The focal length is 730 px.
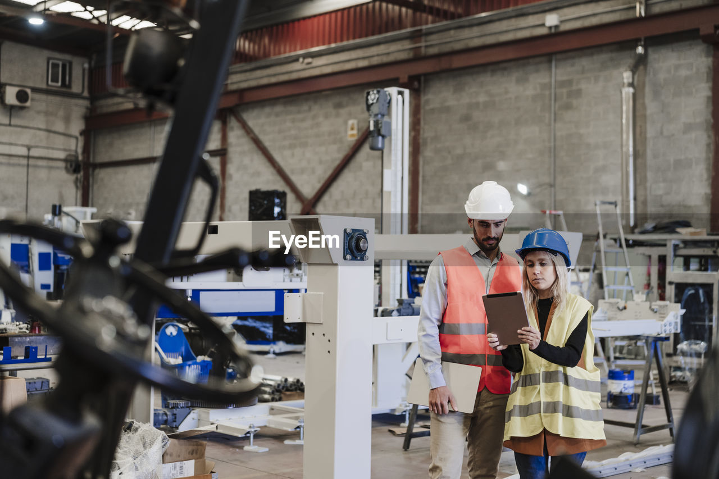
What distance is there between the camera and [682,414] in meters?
0.89

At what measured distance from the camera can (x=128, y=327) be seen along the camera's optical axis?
0.89m

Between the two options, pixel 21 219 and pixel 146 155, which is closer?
pixel 21 219

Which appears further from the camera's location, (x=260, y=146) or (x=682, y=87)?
(x=260, y=146)

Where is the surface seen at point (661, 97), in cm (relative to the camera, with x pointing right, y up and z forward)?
(408, 192, 994)

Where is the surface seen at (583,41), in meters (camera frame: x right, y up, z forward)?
(3.15, 2.79, 10.36)

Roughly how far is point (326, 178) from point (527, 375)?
35.1 feet

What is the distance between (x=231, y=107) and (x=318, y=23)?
2706 millimetres

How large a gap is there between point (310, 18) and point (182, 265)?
44.6 feet

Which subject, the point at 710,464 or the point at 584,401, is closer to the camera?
the point at 710,464

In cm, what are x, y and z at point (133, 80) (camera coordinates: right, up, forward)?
(-34, 24, 112)

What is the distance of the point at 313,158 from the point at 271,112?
164 centimetres

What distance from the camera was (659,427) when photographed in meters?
5.73

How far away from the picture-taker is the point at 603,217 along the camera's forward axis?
1028cm

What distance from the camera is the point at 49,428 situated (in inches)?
32.4

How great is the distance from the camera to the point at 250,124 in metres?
15.0

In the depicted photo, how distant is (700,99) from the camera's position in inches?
376

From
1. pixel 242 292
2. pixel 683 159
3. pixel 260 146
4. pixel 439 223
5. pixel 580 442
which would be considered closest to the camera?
pixel 580 442

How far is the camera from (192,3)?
130 cm

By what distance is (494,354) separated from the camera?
312 centimetres

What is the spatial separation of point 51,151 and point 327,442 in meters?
16.3

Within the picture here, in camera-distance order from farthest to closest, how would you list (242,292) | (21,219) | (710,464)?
1. (242,292)
2. (21,219)
3. (710,464)

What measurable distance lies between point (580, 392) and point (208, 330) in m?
2.08
